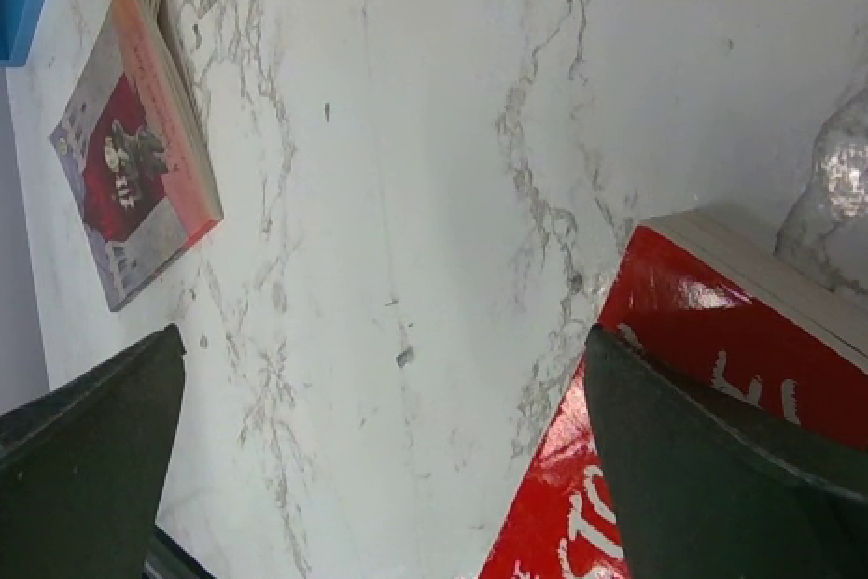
(1) Is the red book at pixel [721, 310] closer to the right or left edge of the photo?
Solution: right
(2) With zero at the image's left edge, would a horizontal ruler reading at the orange-edged book at pixel [127, 141] exceed one at the red book at pixel [721, 310]?
Solution: no
(3) Is the claim 'the orange-edged book at pixel [127, 141] is not on the right side of the photo' correct?
Solution: yes
(4) Would the orange-edged book at pixel [127, 141] need a longer hook than the red book at pixel [721, 310] to pull it in to the camera?
Solution: yes
